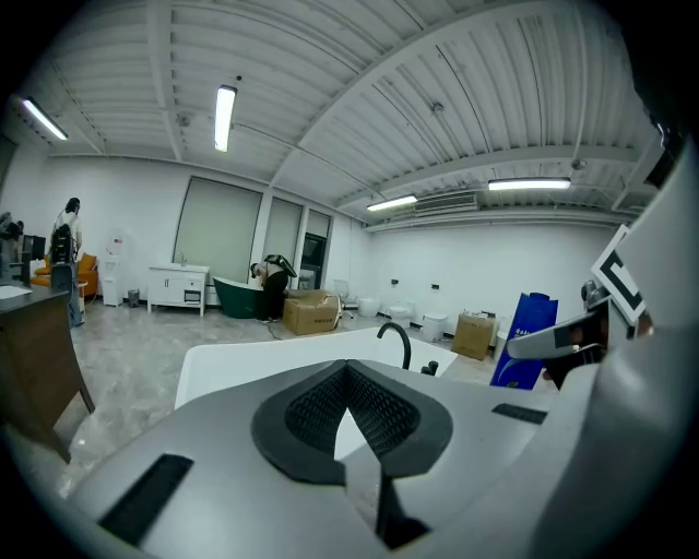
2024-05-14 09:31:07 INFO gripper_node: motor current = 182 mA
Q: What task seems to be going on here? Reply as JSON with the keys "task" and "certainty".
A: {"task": "working at or near a white bathtub with a gripper, exact goal unclear", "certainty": "low"}
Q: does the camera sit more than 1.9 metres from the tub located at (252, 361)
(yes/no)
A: No.
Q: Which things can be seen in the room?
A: There are a white bathtub with a black tap, a dark green tub, cardboard boxes, a white cabinet, a dark desk, an orange chair, a blue panel, toilets and people.
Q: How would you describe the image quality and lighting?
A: The fisheye view has dark corners and strong curved distortion, with cool light from ceiling tube lamps and somewhat soft detail in the background.
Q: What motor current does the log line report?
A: The log line reports a motor current of 182 mA.
